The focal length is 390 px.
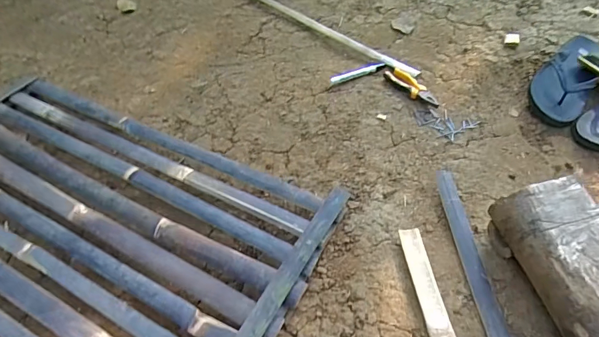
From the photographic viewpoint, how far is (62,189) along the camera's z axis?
754 mm

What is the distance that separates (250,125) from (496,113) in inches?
20.79

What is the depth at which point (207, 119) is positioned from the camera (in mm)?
879

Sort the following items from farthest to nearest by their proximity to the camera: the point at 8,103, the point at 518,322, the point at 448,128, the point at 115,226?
the point at 8,103 > the point at 448,128 > the point at 115,226 > the point at 518,322

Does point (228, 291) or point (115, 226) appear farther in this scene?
point (115, 226)

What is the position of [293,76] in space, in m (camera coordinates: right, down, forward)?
(-0.015, -0.222, 0.956)

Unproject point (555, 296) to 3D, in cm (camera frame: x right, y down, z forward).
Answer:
(31.2, 15.6, 47.9)

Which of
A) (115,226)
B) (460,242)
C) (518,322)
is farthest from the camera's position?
(115,226)

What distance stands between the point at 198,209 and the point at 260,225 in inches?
4.59

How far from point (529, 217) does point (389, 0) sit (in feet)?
2.861

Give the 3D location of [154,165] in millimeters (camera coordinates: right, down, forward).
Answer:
(-288, -6, 780)

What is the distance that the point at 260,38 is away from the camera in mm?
1086

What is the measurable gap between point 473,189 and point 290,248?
0.346 meters

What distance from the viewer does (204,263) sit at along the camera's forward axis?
0.645 meters

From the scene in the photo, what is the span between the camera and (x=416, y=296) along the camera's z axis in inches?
22.27

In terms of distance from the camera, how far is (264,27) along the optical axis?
1.118m

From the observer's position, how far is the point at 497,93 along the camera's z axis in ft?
2.885

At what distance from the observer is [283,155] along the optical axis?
0.795m

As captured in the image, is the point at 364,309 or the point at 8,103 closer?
the point at 364,309

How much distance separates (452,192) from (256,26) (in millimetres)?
745

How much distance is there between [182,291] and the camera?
0.614 meters

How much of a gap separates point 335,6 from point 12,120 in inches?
34.86
